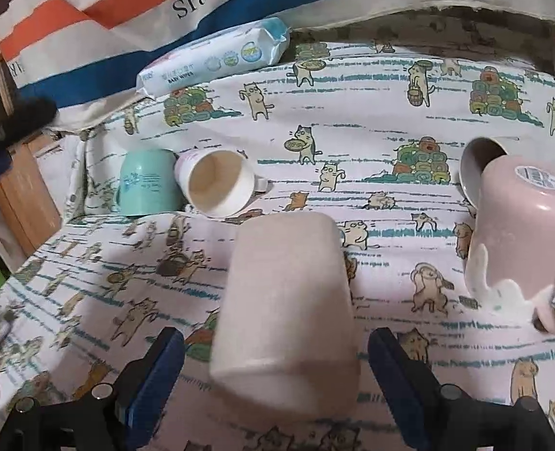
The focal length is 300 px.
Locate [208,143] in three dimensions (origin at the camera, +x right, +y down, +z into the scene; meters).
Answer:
(-0.096, -0.117, 0.401)

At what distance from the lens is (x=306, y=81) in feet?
1.04

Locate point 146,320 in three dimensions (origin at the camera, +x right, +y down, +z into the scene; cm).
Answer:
(-10.9, 7.6, 22.0)

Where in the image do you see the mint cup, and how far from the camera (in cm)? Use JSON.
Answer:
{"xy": [146, 190], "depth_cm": 36.2}

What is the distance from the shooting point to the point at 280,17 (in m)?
0.35

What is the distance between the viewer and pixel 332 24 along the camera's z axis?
335 mm

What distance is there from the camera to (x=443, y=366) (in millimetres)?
140

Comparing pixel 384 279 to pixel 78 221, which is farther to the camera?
pixel 78 221

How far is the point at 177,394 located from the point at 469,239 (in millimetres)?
260

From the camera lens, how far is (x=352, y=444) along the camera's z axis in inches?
4.55

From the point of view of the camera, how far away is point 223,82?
345 mm

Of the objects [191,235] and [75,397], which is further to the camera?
[191,235]

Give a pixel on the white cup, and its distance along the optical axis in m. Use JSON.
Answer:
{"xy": [219, 184], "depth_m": 0.366}

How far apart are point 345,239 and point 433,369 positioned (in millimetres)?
138

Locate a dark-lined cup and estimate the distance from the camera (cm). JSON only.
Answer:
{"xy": [477, 163], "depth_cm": 27.5}

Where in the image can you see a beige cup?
(286, 308)

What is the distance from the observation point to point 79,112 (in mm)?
388

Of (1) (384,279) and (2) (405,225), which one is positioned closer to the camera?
(1) (384,279)

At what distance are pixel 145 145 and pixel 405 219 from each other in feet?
1.23

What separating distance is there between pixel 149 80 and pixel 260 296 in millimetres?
366

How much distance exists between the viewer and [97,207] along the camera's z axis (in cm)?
46.8
